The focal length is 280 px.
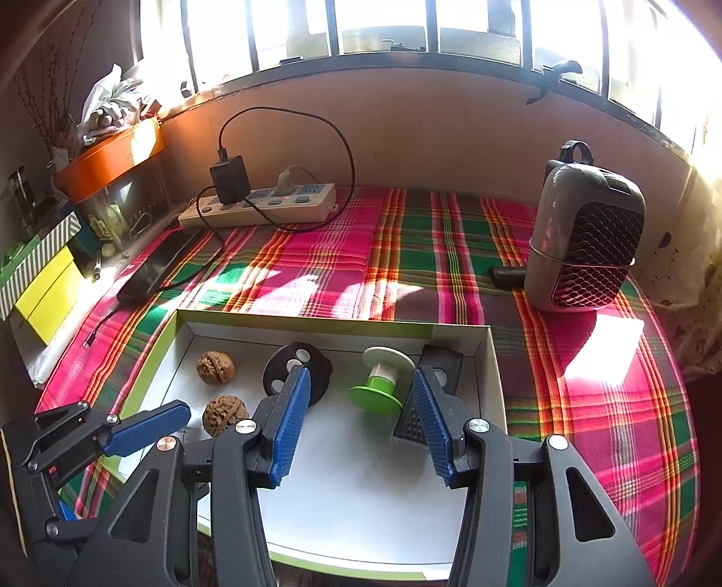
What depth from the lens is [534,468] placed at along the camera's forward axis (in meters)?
0.060

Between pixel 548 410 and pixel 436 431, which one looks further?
pixel 548 410

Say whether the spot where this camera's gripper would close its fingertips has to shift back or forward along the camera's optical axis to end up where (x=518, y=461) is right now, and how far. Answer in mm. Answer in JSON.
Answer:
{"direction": "back", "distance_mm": 66}

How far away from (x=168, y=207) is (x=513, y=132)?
25.67 inches

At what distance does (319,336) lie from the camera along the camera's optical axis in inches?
7.45

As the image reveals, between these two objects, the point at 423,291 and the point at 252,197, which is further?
the point at 252,197

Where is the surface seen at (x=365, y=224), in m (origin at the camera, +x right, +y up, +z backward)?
(0.008, 0.097, -0.333)

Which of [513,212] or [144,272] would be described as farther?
[513,212]

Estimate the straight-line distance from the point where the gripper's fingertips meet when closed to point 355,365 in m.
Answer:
0.061

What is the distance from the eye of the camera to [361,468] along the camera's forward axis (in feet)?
0.464

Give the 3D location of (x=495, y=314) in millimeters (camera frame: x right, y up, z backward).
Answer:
(116, -9, -217)

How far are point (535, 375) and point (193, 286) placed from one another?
34.4 centimetres

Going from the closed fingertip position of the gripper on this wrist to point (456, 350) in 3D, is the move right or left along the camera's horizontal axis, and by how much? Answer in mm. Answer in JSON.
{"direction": "right", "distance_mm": 64}

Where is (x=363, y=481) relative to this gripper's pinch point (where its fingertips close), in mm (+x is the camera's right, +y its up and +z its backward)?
(2, -65, -7)

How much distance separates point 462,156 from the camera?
349 mm

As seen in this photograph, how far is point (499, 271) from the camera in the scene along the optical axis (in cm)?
24.3

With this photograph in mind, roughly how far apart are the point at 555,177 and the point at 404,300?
16.0 centimetres

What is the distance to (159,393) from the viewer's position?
17.0 cm

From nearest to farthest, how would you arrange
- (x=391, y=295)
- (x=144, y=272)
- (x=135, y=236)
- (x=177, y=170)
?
(x=391, y=295)
(x=144, y=272)
(x=135, y=236)
(x=177, y=170)

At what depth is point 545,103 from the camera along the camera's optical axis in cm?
24.5

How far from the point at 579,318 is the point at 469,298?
0.386 ft

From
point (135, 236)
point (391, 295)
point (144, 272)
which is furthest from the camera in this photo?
point (135, 236)

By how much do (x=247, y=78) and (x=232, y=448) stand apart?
49.8 centimetres

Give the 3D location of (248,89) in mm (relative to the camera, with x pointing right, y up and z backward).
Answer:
(-179, 348, -326)

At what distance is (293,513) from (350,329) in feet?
0.402

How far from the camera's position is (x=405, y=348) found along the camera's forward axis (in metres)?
0.181

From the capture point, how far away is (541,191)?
34.4 cm
